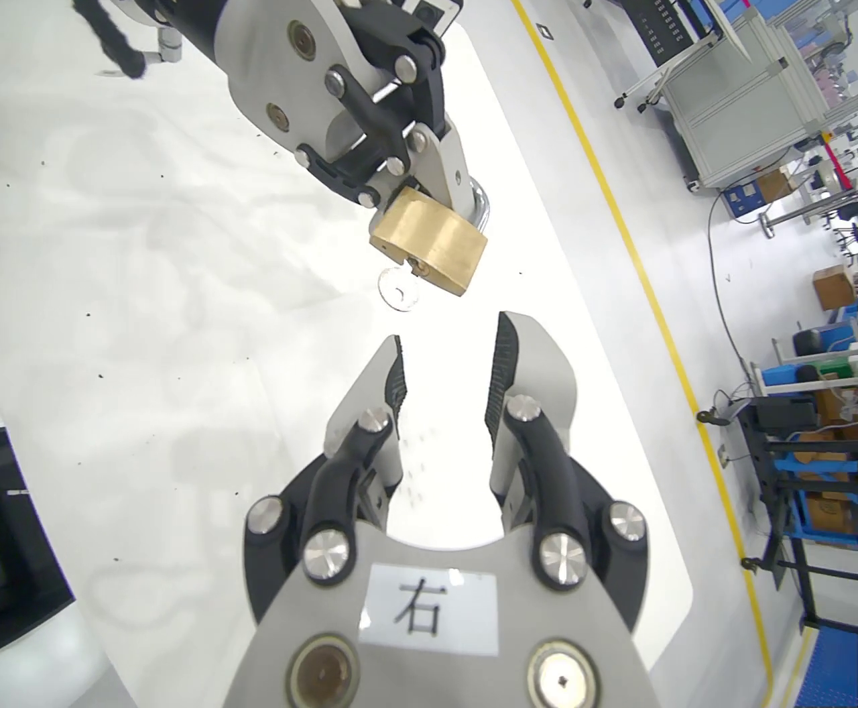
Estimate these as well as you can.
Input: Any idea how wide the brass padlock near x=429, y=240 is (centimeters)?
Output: 3.0 cm
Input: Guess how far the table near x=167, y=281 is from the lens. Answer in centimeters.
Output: 25.4 cm
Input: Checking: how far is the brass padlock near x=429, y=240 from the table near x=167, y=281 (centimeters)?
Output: 25.4 cm
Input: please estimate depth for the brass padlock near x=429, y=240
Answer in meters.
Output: 0.132 m
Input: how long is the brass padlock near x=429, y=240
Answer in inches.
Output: 1.8 in
